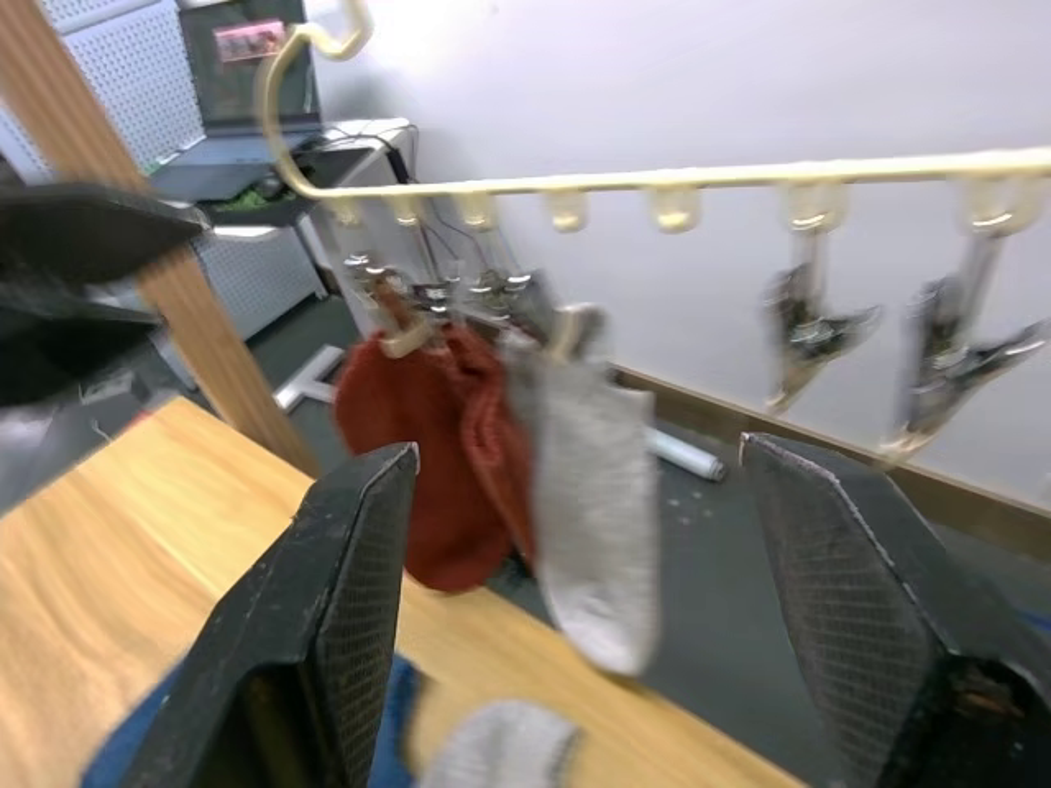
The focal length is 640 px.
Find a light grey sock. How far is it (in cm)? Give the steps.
Position in the image: (513, 746)
Endpoints: (444, 744), (572, 744)
Apparent span = 572 - 444 = 128 px
Real span ≈ 6.1 cm
Depth = focal length × real span / apparent span = 640 × 6.1 / 128 = 30.5 cm
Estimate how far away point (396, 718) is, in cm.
31.8
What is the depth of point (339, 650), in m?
0.065
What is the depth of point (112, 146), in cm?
49.5
